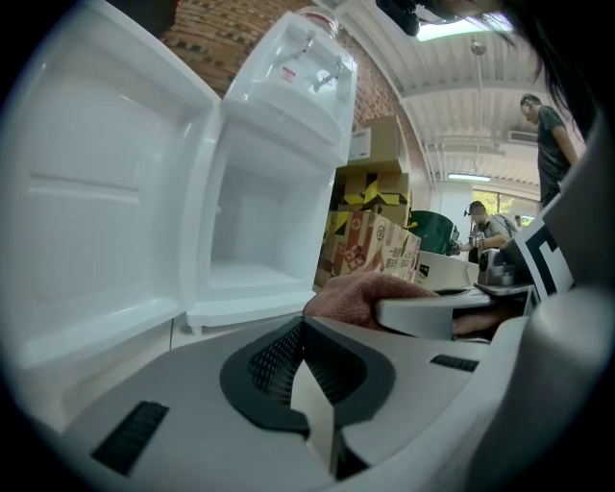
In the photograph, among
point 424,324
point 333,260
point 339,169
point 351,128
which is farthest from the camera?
point 339,169

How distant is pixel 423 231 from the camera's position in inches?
57.32

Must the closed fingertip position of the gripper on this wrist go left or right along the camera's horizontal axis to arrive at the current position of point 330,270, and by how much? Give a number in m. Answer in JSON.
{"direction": "right", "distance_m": 0.078}

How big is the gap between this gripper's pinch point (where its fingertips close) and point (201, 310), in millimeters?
221

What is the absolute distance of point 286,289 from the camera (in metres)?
0.35

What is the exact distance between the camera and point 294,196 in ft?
1.41

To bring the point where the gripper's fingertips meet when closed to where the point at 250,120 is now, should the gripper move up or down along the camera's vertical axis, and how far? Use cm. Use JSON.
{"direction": "up", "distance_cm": 27.1}

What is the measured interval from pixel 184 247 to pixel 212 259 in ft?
0.67

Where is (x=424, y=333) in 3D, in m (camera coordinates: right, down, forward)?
(0.089, 0.068, 0.083)

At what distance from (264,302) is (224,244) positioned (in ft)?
0.69

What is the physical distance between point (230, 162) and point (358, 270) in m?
0.47

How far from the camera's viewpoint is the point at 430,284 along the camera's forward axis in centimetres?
43.5

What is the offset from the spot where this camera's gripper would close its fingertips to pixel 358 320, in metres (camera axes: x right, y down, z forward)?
(0.039, 0.016, 0.011)

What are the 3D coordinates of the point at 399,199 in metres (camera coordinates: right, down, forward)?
(0.385, -0.194, 0.535)

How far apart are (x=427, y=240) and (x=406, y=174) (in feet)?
4.59

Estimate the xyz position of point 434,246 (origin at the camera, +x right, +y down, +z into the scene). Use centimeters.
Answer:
(151.7, 1.3, 140.2)

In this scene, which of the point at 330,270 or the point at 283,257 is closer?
the point at 283,257

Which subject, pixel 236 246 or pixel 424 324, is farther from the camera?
pixel 236 246

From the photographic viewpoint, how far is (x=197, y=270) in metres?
0.21

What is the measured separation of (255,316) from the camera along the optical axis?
0.861 feet

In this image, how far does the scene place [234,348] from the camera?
2.39 inches

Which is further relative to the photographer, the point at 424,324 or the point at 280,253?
the point at 280,253

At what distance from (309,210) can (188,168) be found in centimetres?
28.0

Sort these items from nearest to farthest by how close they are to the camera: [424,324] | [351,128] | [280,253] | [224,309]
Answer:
[424,324] → [224,309] → [351,128] → [280,253]

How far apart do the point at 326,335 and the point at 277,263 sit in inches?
15.37

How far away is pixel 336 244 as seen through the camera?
526 millimetres

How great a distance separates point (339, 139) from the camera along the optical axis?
288mm
